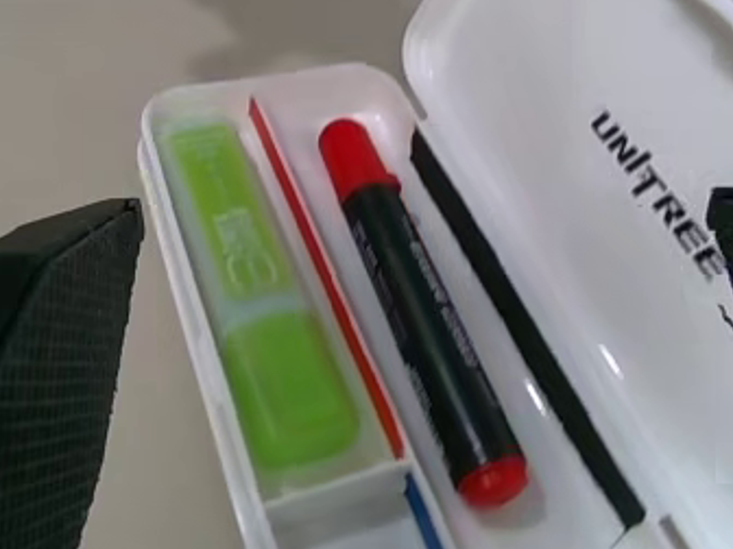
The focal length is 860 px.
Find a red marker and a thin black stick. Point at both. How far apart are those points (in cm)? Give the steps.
Red marker: pixel (419, 308), depth ≈ 23.4 cm
Thin black stick: pixel (522, 325), depth ≈ 24.4 cm
Difference in the image plane ≈ 3.1 cm
Depth difference = 24.4 - 23.4 = 1.0 cm
Straight-line distance = √(difference in the image plane² + depth difference²) = √(3.1² + 1.0²) = 3.3 cm
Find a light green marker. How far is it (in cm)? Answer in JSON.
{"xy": [249, 308], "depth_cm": 22.6}
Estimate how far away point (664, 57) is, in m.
0.21
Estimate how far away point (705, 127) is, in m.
0.20
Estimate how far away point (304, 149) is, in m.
0.28
